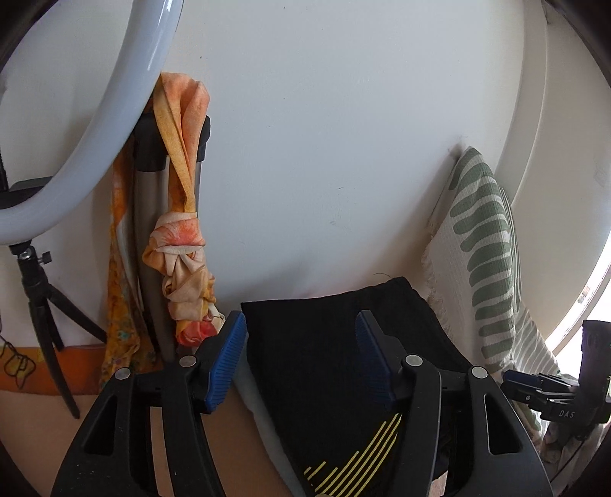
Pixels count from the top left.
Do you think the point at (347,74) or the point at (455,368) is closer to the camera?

Looking at the point at (347,74) and the point at (455,368), the camera sits closer to the point at (347,74).

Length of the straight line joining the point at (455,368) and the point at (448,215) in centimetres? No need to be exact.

In the real scene, the point at (455,368) and the point at (448,215) are separated by 37 centimetres, point to point.

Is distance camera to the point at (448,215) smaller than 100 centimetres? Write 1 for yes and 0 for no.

1

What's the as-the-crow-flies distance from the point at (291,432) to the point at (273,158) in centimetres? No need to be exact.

distance from the point at (291,432) to the point at (273,158) is roughly 26 centimetres

